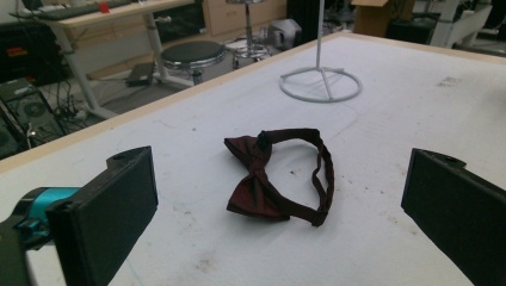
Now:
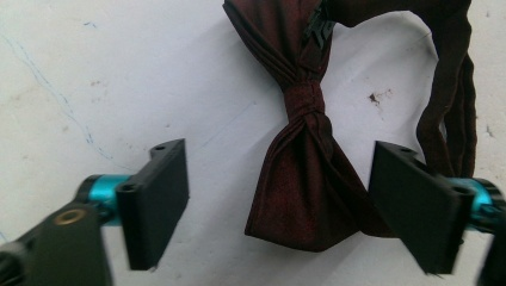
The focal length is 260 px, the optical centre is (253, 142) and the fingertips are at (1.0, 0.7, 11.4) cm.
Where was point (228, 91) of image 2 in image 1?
[224, 173]
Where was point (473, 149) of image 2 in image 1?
[332, 183]
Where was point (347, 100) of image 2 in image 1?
[280, 174]
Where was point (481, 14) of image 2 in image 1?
[341, 142]
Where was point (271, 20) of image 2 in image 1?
[242, 144]
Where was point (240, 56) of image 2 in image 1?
[230, 162]
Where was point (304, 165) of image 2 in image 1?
[253, 186]
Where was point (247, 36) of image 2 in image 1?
[232, 149]
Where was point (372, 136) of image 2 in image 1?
[292, 186]
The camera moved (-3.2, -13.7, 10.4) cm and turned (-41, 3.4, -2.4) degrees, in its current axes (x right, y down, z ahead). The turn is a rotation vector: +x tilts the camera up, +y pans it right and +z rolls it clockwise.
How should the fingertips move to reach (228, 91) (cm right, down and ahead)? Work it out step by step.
Same point in image 1: (224, 173)
Lens distortion: small
With the camera's turn undone = (224, 173) rotated by (41, -3.4, 2.4) degrees = (203, -38)
Parallax in y = -38 - 91 = -129 px
Pixels from centre = -38 - 142 = -180 px
Depth = (focal length * move down - pixels from centre * move ahead) / parallax = (260 * (-13.7) - (-180) * 10.4) / (-129) = (-3562 - (-1872)) / (-129) = -1690 / (-129) = 13.1 cm
Right of the camera = (x - centre x) * depth / focal length = (228 - 253) * 13.1 / 260 = -1.3 cm
Down from the camera = (y - centre y) * depth / focal length = (91 - 142) * 13.1 / 260 = -2.6 cm
Offset = (right, down, depth) - fingertips = (-1.3, -2.6, 13.1) - (1.0, 0.7, 11.4) = (-2.3, -3.3, 1.7) cm
Between the fingers? no
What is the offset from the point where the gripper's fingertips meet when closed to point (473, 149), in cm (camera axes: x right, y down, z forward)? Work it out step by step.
Same point in image 1: (332, 183)
Lens distortion: small
With the camera's turn undone = (332, 183) rotated by (41, -3.4, 2.4) degrees = (328, -16)
Parallax in y = -16 - 149 = -165 px
Pixels from centre = -16 - 142 = -158 px
Depth = (focal length * move down - pixels from centre * move ahead) / parallax = (260 * (-13.7) - (-158) * 10.4) / (-165) = (-3562 - (-1643.2)) / (-165) = -1918.8 / (-165) = 11.6 cm
Right of the camera = (x - centre x) * depth / focal length = (473 - 253) * 11.6 / 260 = 9.8 cm
Down from the camera = (y - centre y) * depth / focal length = (149 - 142) * 11.6 / 260 = 0.3 cm
Offset = (right, down, depth) - fingertips = (9.8, 0.3, 11.6) - (1.0, 0.7, 11.4) = (8.8, -0.4, 0.2) cm
Between the fingers? no
